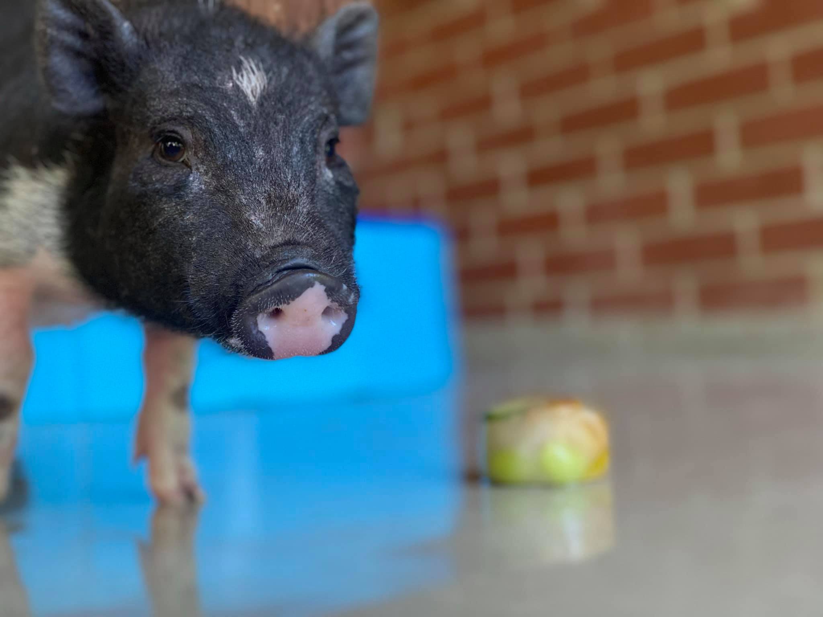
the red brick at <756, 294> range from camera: 8.5 ft
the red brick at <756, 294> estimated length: 0.6 ft
